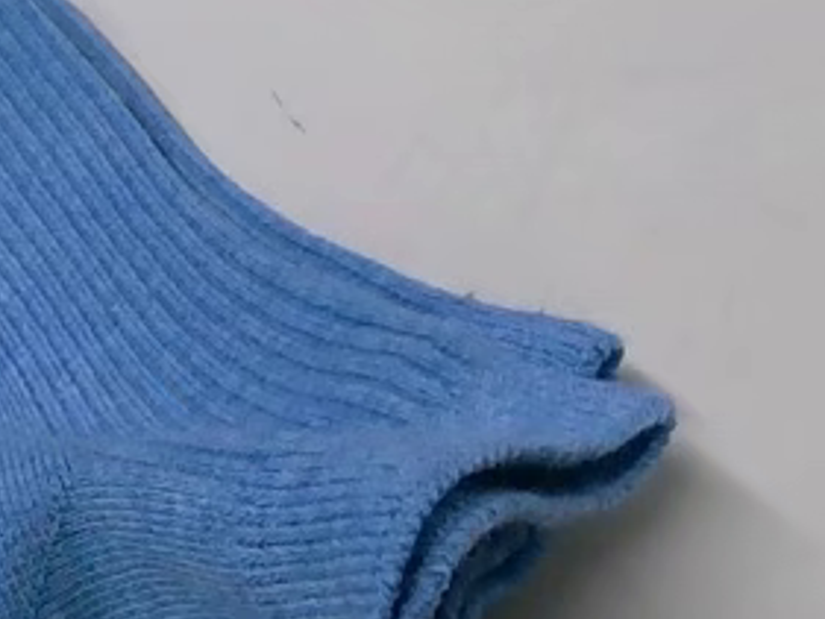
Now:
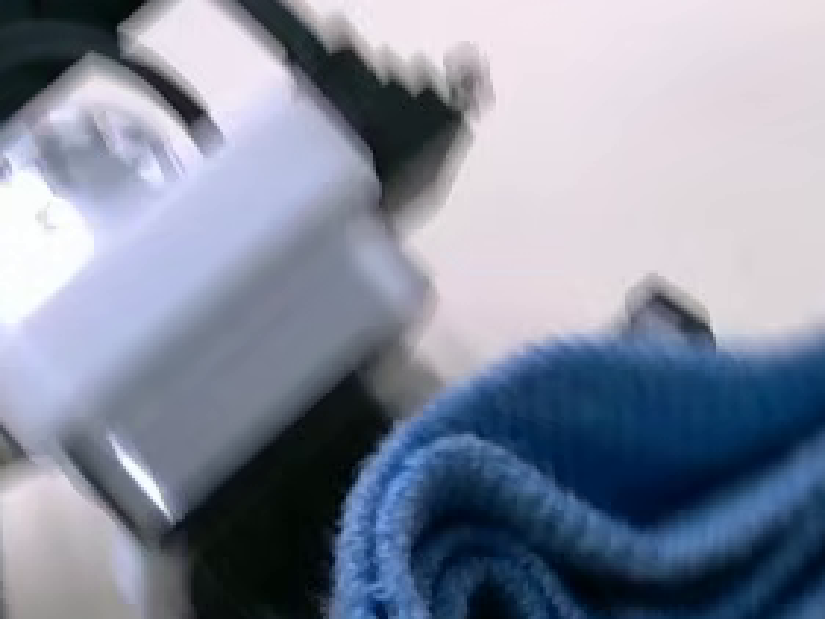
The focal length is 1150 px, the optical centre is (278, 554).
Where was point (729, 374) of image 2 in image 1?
moved
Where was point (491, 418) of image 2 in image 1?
on the gripper
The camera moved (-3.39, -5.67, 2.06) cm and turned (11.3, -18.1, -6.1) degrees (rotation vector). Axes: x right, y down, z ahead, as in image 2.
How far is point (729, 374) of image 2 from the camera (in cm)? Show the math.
Match in image 1: it moved, so can't triangulate
Depth by eye ≈ 8.7 cm
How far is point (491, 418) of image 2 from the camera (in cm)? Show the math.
Match in image 1: it moves with the camera, so can't triangulate
Depth by eye ≈ 8.9 cm
